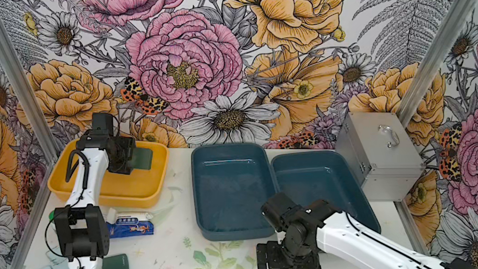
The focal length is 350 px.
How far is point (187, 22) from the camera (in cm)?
92.4
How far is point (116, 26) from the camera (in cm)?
92.8
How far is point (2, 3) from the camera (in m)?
0.882
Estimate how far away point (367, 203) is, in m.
1.011
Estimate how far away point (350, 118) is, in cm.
113.4
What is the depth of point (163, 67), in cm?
102.6
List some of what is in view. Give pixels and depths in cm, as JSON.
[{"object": "silver metal case", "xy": [376, 146], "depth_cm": 104.7}, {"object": "small teal plastic tray", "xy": [217, 168], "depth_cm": 117.6}]
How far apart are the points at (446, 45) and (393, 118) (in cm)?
25.4
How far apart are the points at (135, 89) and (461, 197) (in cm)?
96.2
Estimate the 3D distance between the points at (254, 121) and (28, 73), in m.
0.722
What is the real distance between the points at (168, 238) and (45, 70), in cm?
61.8
